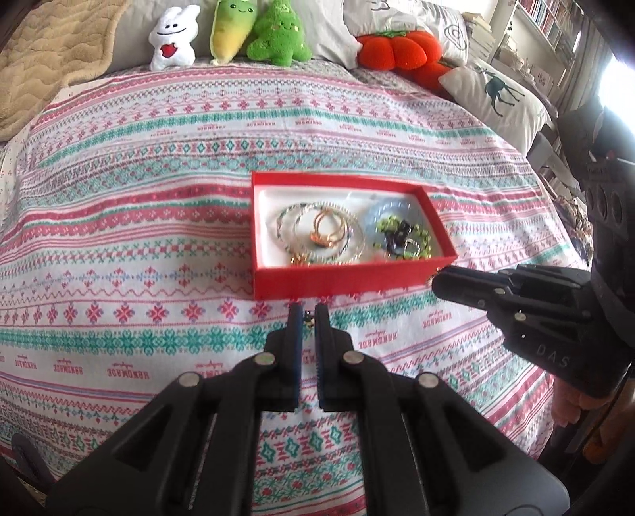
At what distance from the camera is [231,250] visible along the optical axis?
0.698 feet

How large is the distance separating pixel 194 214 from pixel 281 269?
121 millimetres

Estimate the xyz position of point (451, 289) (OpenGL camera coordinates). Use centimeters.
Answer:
(9.4, -2.6, -13.8)

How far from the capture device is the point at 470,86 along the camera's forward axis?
544mm

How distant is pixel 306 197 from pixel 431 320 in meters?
0.171

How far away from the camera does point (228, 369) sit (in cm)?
15.1

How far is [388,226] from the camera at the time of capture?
0.712ft

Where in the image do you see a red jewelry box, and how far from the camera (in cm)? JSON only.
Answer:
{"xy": [337, 280], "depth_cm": 18.5}

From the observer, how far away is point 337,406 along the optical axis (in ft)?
0.220

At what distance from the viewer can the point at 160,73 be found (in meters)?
0.296

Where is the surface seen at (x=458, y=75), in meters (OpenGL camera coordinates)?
(0.521, 0.605, -0.556)

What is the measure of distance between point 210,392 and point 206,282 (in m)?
0.130

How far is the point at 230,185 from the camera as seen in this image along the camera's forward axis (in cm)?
24.1

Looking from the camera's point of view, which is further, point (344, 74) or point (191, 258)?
point (344, 74)

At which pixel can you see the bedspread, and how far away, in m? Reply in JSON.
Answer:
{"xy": [158, 237], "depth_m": 0.188}

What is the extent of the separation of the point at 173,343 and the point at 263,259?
0.091 m

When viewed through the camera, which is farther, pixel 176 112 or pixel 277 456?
pixel 176 112

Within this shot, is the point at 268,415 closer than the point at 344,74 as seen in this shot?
Yes

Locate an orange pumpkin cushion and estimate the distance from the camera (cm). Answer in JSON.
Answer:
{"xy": [401, 49], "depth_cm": 54.3}

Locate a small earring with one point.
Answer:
(307,317)

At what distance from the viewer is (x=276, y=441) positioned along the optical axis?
0.439ft
